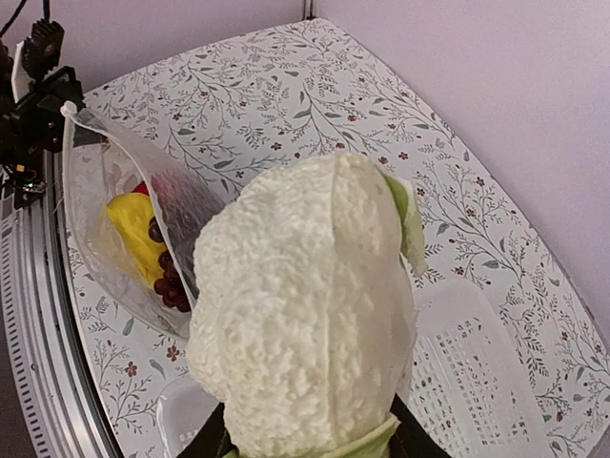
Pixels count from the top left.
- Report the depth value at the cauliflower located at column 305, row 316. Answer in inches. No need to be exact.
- Close to 2 in.
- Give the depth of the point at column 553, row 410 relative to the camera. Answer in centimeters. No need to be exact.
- Around 33 cm.
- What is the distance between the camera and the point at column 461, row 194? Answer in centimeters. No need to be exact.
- That's 49 cm.
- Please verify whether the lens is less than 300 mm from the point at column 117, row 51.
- no
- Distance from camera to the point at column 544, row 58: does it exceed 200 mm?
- yes
